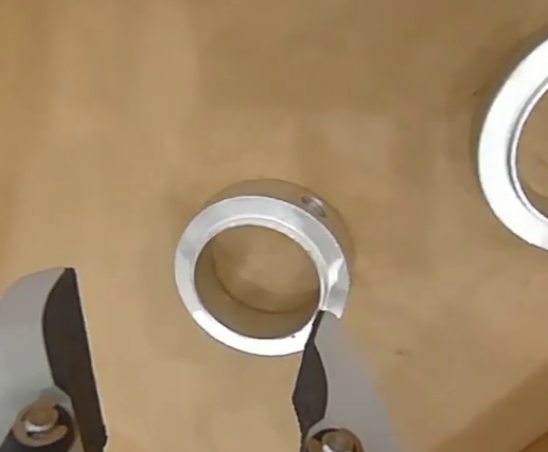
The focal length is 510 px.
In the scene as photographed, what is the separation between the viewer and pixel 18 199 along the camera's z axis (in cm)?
16.3

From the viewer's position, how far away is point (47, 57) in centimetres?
14.3

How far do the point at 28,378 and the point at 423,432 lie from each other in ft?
0.413

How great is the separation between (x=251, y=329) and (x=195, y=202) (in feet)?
0.135

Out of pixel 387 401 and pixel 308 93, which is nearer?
pixel 308 93

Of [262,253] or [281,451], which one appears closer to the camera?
[262,253]

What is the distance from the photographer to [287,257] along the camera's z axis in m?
0.150

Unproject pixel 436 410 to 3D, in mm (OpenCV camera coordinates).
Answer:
(50, 56, 157)

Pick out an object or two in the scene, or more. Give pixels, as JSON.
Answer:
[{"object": "small silver metal ring", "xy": [263, 282]}]

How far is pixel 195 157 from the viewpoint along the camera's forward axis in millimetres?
145

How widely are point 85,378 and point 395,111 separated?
3.66 inches

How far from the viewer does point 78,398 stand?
0.094 metres

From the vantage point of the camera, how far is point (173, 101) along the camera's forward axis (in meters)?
0.140

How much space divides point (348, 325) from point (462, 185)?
4.9cm

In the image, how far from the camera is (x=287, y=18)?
5.02 inches

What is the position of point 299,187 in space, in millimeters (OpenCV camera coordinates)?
(6, -10, 140)

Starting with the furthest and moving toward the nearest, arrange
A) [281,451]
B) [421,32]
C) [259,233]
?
[281,451] > [259,233] > [421,32]

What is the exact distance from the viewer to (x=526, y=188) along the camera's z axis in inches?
4.84
